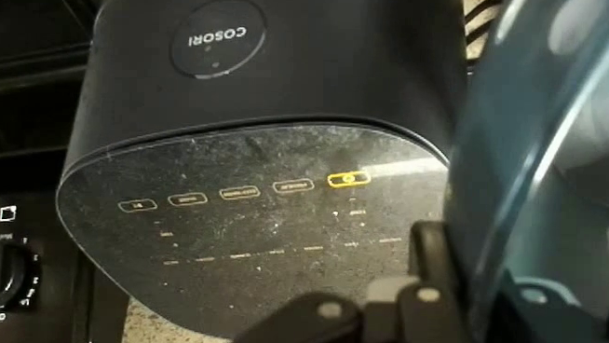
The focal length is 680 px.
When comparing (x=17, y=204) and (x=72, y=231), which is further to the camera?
(x=17, y=204)

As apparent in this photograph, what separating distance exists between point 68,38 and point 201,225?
0.991ft

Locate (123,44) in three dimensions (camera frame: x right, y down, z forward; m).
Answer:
(-0.111, -0.078, 0.429)

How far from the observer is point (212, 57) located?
1.272ft

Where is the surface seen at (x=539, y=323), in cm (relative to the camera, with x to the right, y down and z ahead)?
(4.1, 2.7, 11.7)

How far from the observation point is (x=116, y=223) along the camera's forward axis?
426mm

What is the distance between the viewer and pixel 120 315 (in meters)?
0.578

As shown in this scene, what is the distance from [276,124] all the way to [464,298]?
0.742ft

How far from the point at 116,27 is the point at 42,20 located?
0.213 metres

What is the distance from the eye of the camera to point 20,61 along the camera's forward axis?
658mm

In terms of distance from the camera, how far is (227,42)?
1.283 feet

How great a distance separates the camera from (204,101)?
0.369 metres

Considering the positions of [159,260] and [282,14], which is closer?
[282,14]

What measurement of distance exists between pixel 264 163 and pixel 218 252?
0.101 meters

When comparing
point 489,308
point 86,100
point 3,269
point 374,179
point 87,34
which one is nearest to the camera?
point 489,308

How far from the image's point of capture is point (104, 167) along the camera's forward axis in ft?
1.257

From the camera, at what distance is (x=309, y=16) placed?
385 mm

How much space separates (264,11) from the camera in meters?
0.396

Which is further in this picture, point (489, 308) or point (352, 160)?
point (352, 160)

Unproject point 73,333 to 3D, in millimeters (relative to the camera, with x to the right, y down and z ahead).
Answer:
(-173, 121, 512)

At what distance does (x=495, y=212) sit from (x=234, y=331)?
1.475ft

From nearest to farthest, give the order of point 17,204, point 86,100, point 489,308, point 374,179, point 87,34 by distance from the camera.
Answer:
point 489,308, point 374,179, point 86,100, point 17,204, point 87,34

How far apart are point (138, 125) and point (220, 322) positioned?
21.3 centimetres
